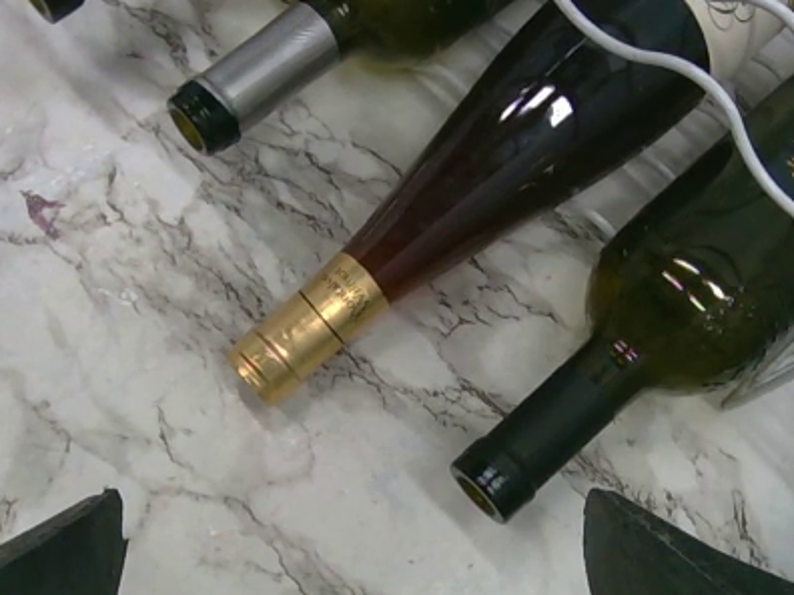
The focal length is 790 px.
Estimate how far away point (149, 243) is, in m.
0.344
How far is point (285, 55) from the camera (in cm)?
30.9
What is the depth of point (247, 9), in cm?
37.6
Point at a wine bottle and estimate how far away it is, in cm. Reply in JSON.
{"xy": [710, 275], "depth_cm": 28.0}
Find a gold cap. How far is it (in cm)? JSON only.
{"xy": [327, 313], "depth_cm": 30.0}
